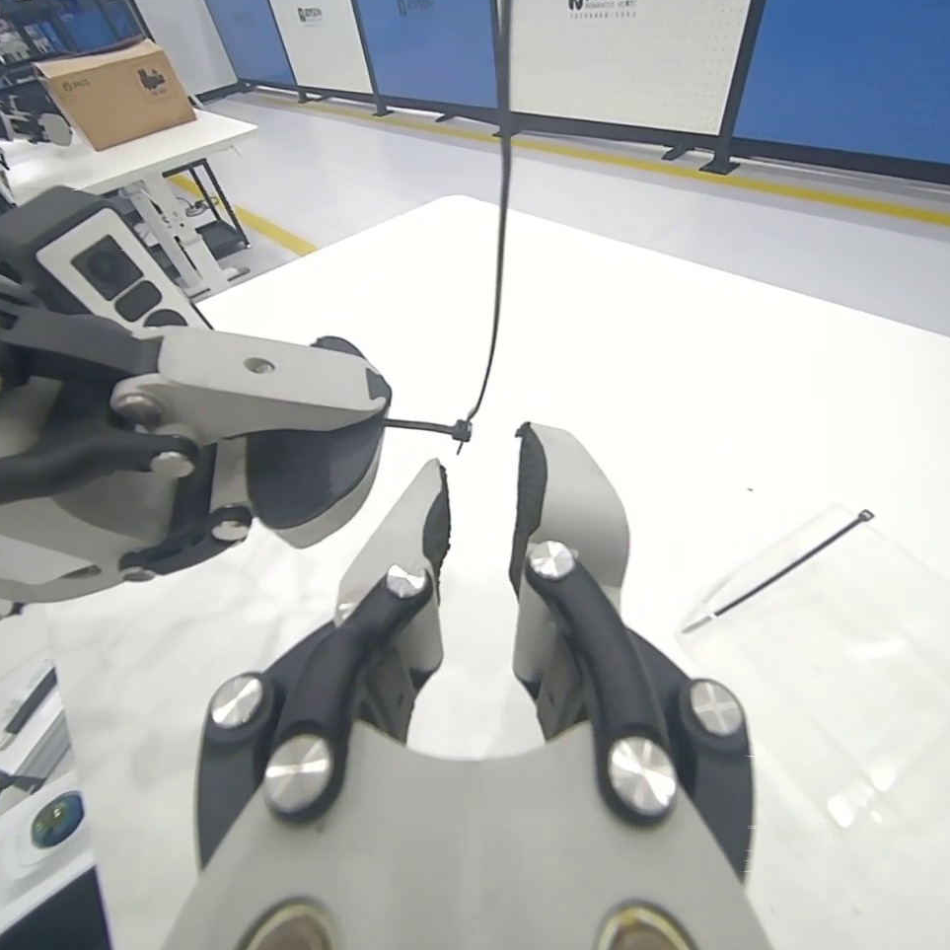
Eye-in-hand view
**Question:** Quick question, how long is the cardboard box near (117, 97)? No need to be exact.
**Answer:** 30 centimeters.

